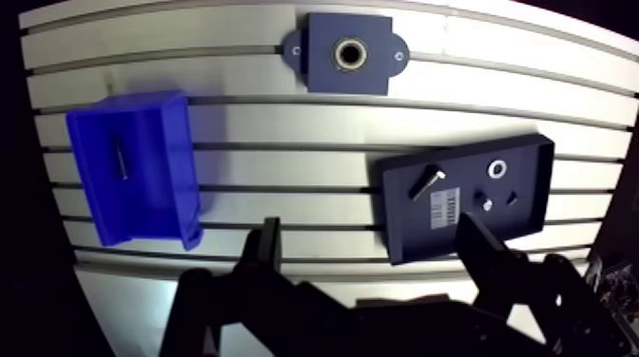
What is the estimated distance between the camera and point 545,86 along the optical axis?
340 millimetres

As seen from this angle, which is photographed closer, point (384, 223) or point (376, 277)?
point (384, 223)

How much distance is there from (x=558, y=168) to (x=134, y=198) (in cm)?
52.8

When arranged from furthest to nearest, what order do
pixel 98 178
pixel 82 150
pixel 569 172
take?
1. pixel 569 172
2. pixel 98 178
3. pixel 82 150

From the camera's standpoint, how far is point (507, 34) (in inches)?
12.45

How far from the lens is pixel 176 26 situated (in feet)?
1.035

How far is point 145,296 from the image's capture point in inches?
18.11

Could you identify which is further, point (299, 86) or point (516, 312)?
point (516, 312)

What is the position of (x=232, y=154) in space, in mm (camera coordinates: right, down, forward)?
(-77, -29, 379)

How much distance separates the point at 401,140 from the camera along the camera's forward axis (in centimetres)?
37.3

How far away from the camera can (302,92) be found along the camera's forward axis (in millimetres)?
348

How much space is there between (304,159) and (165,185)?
0.160 m

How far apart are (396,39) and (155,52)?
0.784 ft

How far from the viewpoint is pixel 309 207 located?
0.409 meters

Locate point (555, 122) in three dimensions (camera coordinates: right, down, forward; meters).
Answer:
(0.301, -0.071, 0.360)

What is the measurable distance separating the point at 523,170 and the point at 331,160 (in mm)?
235

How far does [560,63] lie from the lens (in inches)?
12.83

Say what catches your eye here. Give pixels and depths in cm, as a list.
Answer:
- dark blue-grey housing (323, 70): 31.5 cm
- black tray (528, 223): 41.2 cm
- bolt (429, 180): 37.5 cm
- bearing (497, 169): 38.1 cm
- small screw (120, 159): 36.6 cm
- open blue bin (133, 176): 38.4 cm
